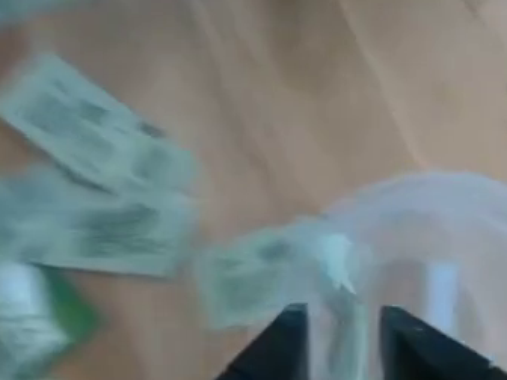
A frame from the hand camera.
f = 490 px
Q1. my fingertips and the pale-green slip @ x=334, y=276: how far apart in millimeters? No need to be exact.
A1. 86 millimetres

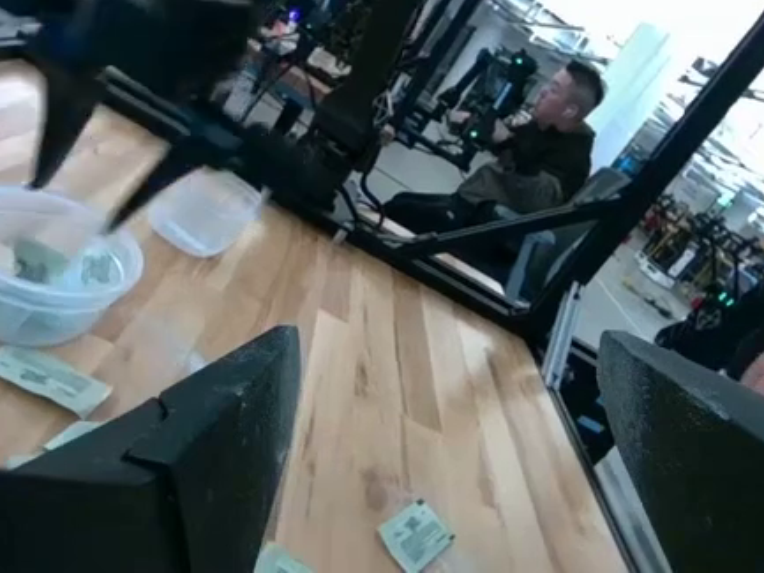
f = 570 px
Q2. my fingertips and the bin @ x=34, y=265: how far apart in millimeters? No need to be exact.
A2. 320 millimetres

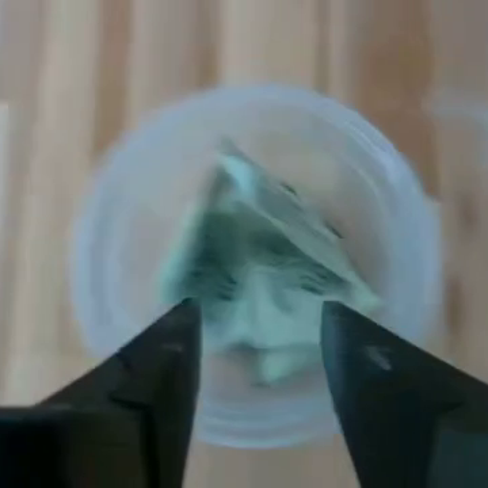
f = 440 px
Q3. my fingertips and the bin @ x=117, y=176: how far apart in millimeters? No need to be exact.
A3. 117 millimetres

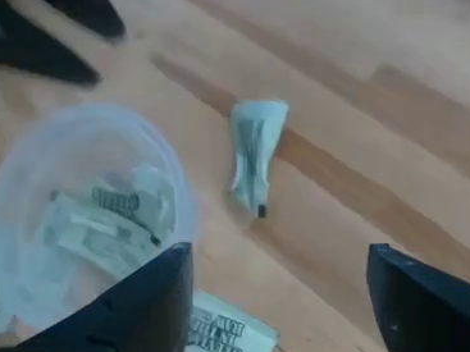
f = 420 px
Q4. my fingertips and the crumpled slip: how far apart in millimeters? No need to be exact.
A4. 120 millimetres

